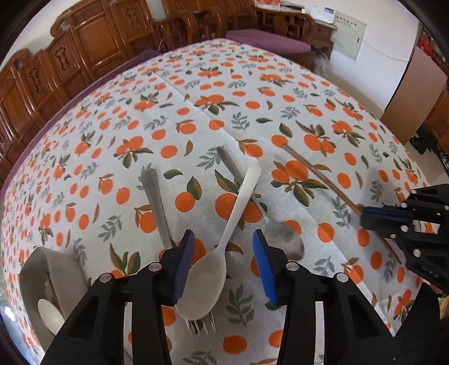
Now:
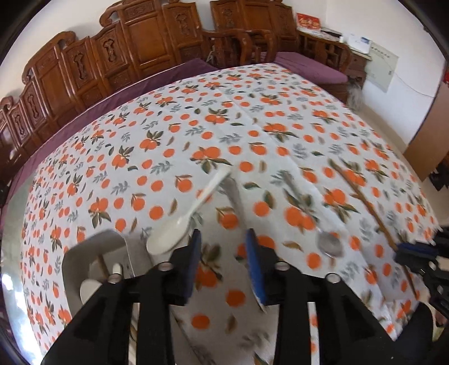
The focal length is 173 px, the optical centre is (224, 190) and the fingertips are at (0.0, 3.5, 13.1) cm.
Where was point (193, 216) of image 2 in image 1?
[113, 221]
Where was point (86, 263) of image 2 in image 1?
[40, 283]
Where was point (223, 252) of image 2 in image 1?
[142, 261]
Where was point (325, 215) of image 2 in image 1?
[276, 198]
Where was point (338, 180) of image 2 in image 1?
[295, 149]
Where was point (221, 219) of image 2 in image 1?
[139, 220]
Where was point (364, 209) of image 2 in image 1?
[335, 183]
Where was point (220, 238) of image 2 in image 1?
[139, 244]
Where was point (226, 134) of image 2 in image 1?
[153, 118]
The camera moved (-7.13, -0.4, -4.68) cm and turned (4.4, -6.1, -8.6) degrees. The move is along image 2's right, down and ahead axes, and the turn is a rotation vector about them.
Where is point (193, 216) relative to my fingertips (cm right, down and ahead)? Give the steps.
Same point in image 1: (113, 221)
Lens distortion: too large to triangulate
Depth by eye ≈ 21.9 cm
Right of the camera = (x − centre x) × depth / focal length = (193 − 224) × 21.9 / 173 = -3.9 cm
Down from the camera = (y − centre y) × depth / focal length = (216 − 190) × 21.9 / 173 = 3.3 cm
From the fingertips = (right, down, depth) − fingertips = (-3.9, 3.3, 21.9) − (0.0, 3.5, 13.1) = (-3.9, -0.2, 8.8) cm
Between the fingers? no
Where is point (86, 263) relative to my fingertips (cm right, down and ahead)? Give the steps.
Same point in image 1: (40, 283)
Lens distortion: too large to triangulate
Depth by eye ≈ 17.2 cm
Right of the camera ≈ -19.9 cm
Down from the camera ≈ 10.5 cm
From the fingertips = (right, down, depth) − fingertips = (-19.9, 10.5, 17.2) − (0.0, 3.5, 13.1) = (-19.9, 7.0, 4.1) cm
Between the fingers? no
